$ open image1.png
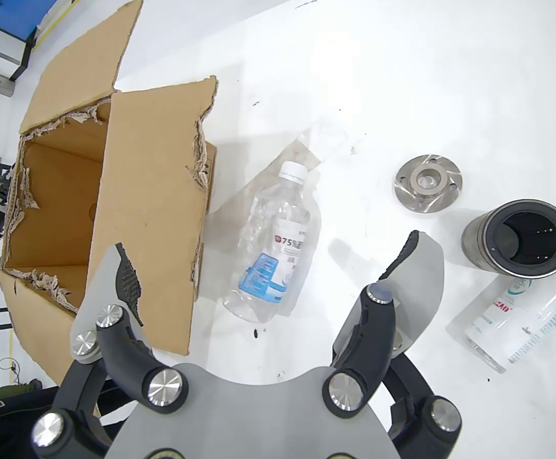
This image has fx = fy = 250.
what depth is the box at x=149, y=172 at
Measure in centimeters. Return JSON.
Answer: {"estimate_cm": 21.4}
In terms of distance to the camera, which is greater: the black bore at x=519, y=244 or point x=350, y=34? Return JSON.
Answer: {"estimate": "point x=350, y=34"}
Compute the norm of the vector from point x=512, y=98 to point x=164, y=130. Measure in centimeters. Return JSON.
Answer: {"estimate_cm": 32.1}
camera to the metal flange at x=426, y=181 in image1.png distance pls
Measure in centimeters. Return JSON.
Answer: {"estimate_cm": 23.4}
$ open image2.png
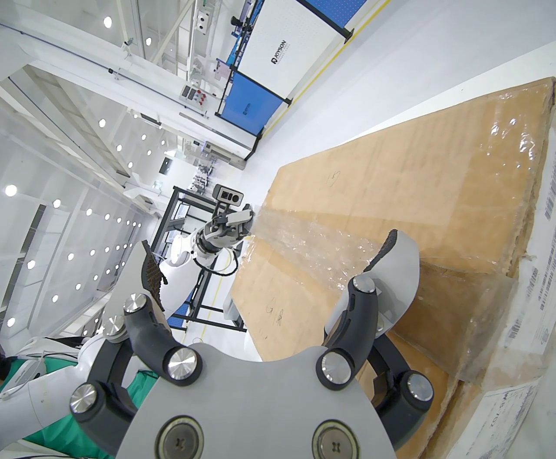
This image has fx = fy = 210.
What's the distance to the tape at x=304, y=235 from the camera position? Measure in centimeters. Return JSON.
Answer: {"estimate_cm": 21.9}
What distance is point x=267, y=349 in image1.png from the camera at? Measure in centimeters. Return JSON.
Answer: {"estimate_cm": 31.0}
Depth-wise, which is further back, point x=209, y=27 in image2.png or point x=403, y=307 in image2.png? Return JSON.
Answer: {"estimate": "point x=209, y=27 in image2.png"}
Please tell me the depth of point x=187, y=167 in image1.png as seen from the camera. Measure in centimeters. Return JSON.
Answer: {"estimate_cm": 20.3}
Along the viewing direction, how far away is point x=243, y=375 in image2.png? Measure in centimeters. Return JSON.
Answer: {"estimate_cm": 5.7}
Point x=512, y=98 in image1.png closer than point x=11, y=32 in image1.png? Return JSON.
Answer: {"estimate": true}
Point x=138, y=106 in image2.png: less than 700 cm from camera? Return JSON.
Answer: {"estimate": true}
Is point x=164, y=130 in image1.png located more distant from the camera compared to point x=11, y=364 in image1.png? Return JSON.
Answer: {"estimate": false}
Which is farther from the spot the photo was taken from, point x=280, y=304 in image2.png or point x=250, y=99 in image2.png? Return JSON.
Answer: {"estimate": "point x=250, y=99 in image2.png"}
